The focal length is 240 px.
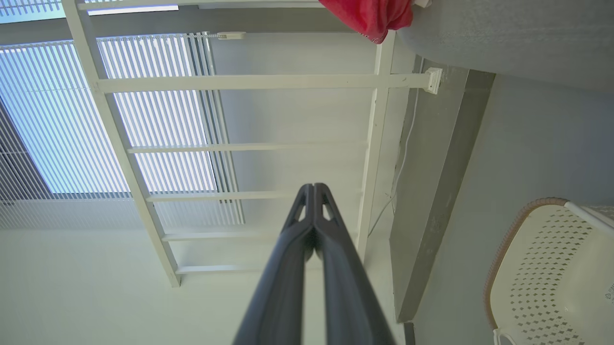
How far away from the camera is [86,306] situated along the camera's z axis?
100.8 centimetres

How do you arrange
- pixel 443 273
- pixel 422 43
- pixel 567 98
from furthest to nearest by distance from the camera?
pixel 443 273 → pixel 567 98 → pixel 422 43

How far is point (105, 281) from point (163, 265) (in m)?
0.350

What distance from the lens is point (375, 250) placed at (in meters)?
1.121

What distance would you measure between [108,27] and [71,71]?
1.025 ft

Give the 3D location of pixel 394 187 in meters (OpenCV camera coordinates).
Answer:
(0.399, 0.075, 1.083)

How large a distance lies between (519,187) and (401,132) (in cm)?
54.4

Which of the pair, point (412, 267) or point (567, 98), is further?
point (412, 267)

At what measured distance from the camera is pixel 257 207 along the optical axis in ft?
3.929

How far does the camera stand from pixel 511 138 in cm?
53.2

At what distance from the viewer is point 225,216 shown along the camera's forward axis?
1.046 metres

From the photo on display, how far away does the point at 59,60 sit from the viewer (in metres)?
0.831

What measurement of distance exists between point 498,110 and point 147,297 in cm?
147.0

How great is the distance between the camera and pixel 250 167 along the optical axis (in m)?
1.095

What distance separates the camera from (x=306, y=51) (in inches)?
34.99

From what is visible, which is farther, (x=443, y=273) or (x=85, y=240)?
(x=85, y=240)

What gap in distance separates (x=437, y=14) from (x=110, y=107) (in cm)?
88.0

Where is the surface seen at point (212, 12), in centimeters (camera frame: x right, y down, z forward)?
(-30.9, -51.5, 74.5)

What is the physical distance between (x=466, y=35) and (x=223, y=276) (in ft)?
3.900

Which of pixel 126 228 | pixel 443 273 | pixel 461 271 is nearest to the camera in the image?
pixel 461 271

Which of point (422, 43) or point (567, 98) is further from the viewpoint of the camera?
point (567, 98)

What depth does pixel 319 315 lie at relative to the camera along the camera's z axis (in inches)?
39.89

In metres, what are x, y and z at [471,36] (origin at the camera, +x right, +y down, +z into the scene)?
(0.161, -0.132, 0.225)
